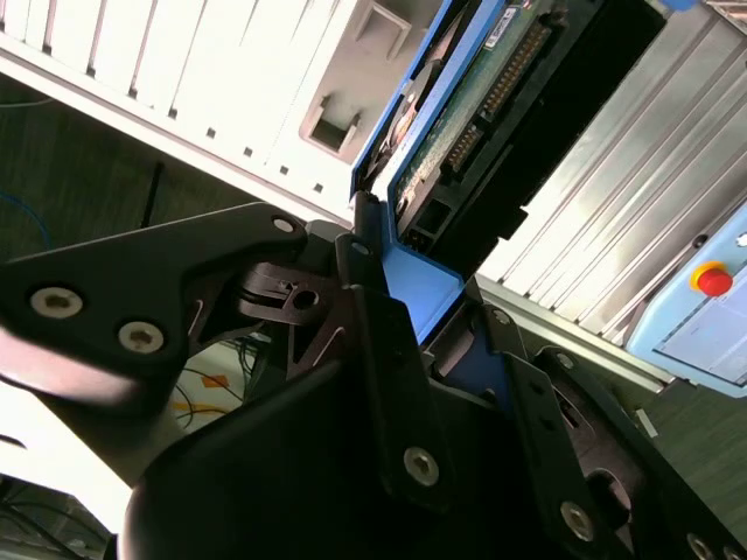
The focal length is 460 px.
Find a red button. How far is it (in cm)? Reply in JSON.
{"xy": [714, 282], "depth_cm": 47.2}
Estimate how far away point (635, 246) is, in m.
0.521
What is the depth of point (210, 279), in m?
0.091
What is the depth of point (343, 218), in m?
0.507
